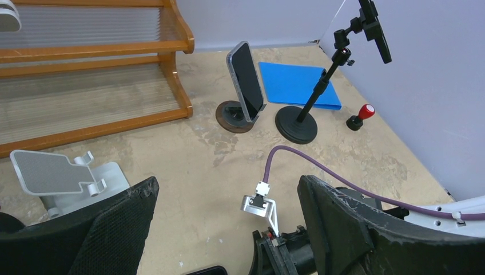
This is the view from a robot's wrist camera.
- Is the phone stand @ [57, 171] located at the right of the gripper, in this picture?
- No
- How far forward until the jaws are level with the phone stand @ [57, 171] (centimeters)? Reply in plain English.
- About 9.7 centimetres along the axis.
